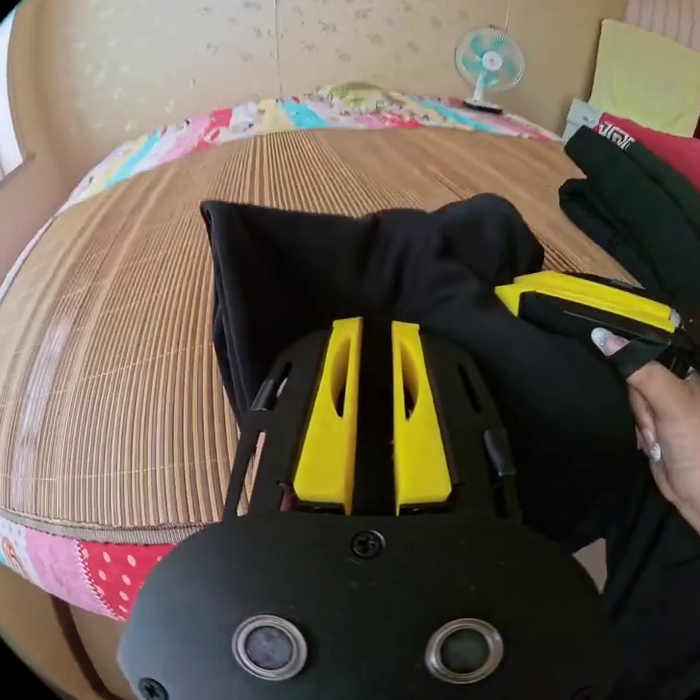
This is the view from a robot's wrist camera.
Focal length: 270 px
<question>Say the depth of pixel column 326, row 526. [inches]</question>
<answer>About 2.1 in.</answer>
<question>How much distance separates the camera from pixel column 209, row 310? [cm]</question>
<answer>About 32.6 cm.</answer>
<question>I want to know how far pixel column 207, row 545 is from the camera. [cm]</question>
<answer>About 4.8 cm.</answer>
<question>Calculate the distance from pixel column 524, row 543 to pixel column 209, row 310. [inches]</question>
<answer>About 14.5 in.</answer>
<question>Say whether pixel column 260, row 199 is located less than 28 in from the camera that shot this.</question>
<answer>Yes.</answer>
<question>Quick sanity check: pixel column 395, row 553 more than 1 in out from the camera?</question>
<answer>Yes.</answer>
